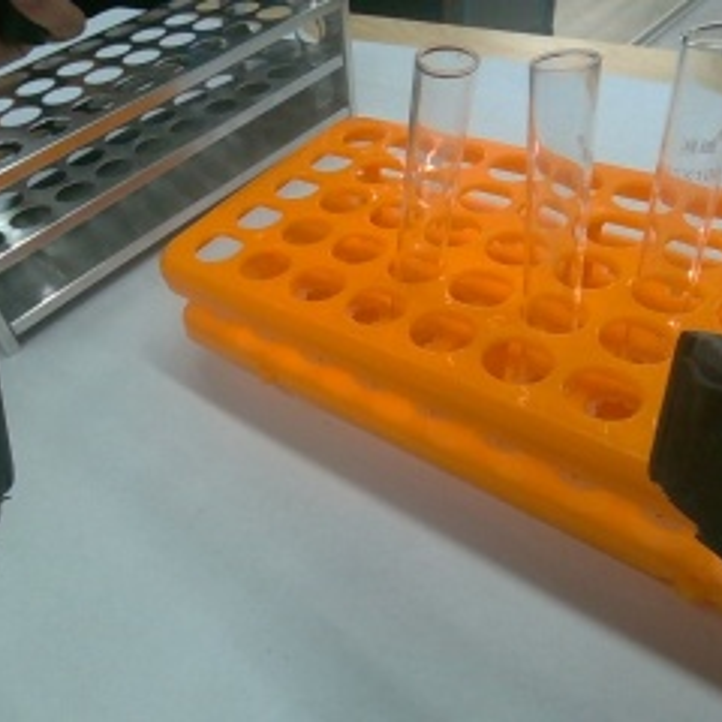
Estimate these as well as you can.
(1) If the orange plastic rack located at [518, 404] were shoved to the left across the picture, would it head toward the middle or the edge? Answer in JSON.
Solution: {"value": "the middle"}
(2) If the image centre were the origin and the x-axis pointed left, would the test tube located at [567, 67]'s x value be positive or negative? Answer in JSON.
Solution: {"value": "negative"}
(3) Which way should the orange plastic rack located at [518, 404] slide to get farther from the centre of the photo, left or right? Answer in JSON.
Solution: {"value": "right"}
